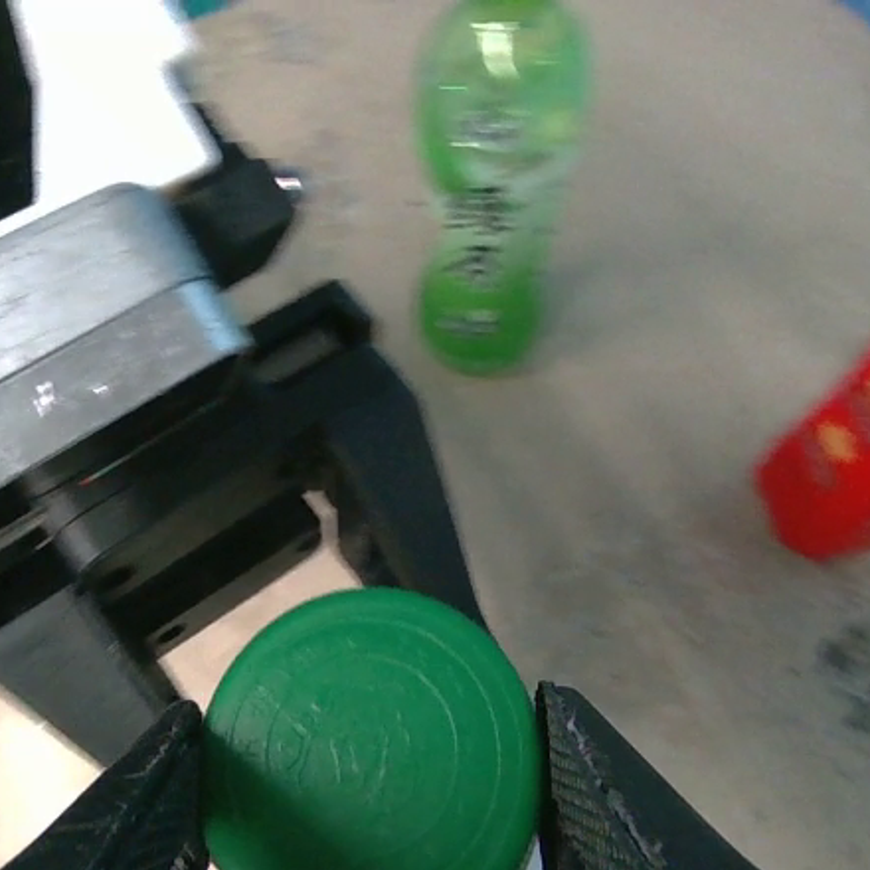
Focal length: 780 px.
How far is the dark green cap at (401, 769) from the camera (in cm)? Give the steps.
Physical span ≈ 3.7 cm
Edge pixels: (204, 769), (538, 769)
Span in the image = 538 − 204 = 334 px
Distance from the camera = focal length × physical span ÷ span in the image = 780 × 3.7 ÷ 334 = 8.6 cm
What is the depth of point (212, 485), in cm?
13.9
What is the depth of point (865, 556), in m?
0.364
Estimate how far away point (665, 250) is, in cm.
45.2
